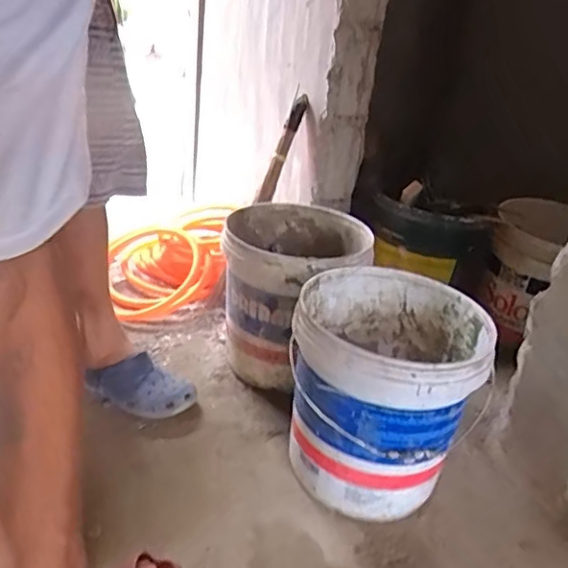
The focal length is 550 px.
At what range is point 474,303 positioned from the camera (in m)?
0.927

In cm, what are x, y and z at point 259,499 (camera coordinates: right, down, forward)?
(-4.1, 35.8, 92.2)

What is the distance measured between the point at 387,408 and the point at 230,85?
1.354 meters

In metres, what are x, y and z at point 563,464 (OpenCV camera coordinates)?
(0.467, 0.302, 0.925)

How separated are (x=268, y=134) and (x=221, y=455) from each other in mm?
955

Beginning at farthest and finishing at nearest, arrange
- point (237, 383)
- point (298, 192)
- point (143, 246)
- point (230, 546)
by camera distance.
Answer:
point (143, 246) > point (298, 192) > point (237, 383) > point (230, 546)

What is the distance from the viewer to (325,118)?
4.395 feet

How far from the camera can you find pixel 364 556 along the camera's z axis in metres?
0.845

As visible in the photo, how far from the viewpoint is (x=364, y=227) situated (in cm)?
119.3

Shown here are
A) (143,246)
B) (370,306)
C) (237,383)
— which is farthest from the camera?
(143,246)

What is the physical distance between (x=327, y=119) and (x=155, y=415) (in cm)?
78.9

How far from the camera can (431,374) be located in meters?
0.744

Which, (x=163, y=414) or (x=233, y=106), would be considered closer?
(x=163, y=414)

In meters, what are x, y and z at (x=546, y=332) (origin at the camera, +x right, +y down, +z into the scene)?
(0.429, 0.079, 0.907)

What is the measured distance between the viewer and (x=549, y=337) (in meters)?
0.907

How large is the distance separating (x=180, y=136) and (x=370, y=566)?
173.1 centimetres

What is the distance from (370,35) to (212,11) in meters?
0.770

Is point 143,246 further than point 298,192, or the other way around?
point 143,246

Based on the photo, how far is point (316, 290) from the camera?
3.130ft

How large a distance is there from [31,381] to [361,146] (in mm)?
1203

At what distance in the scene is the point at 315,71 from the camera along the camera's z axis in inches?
53.44

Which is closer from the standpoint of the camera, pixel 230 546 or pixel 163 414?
pixel 230 546

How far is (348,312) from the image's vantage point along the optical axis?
1032 mm
